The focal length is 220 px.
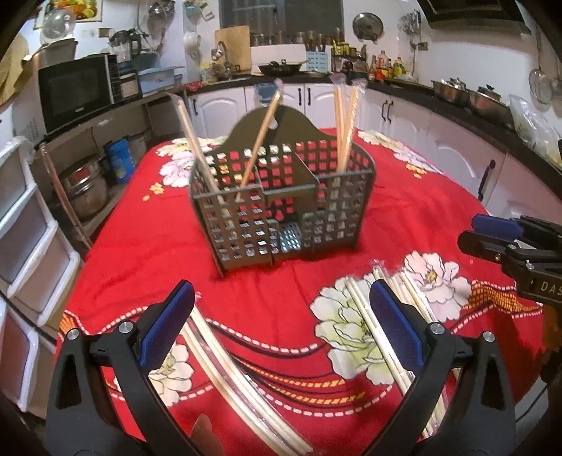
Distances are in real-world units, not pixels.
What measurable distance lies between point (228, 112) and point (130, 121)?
733 mm

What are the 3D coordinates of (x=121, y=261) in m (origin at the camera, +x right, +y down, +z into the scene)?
(-0.232, 0.055, 0.250)

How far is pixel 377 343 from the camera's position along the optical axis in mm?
165

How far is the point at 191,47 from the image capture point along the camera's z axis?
4.136ft

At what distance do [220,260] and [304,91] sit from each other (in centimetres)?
142.4

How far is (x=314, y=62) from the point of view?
1515 millimetres

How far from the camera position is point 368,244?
260mm

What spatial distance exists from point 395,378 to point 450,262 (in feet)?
0.571

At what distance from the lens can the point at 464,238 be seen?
0.403 feet

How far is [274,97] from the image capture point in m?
0.192

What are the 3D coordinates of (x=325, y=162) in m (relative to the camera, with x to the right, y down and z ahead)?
(0.056, -0.076, 0.258)

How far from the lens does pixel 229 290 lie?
0.222m

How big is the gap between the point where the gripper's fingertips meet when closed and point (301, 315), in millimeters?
85

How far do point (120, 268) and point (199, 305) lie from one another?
14.5cm

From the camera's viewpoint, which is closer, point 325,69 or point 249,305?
point 249,305

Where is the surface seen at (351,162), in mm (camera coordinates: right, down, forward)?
(81, -70, 233)

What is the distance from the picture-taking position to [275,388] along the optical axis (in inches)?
5.60

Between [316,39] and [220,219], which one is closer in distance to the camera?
[220,219]

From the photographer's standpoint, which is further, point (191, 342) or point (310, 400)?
point (191, 342)

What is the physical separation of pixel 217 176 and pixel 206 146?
0.331 m

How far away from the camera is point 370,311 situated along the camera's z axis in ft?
0.629

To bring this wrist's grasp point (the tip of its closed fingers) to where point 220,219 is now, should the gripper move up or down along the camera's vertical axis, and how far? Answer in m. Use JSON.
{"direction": "up", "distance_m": 0.039}

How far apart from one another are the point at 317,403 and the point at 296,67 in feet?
5.521

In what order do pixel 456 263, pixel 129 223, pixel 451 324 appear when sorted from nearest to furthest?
pixel 451 324 → pixel 456 263 → pixel 129 223

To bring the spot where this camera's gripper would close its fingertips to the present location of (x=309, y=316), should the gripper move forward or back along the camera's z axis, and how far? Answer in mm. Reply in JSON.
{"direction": "forward", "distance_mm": 62}

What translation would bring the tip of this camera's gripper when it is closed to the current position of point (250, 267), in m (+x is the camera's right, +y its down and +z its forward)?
(-0.035, 0.015, 0.114)

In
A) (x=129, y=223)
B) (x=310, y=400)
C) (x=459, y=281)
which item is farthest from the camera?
(x=129, y=223)
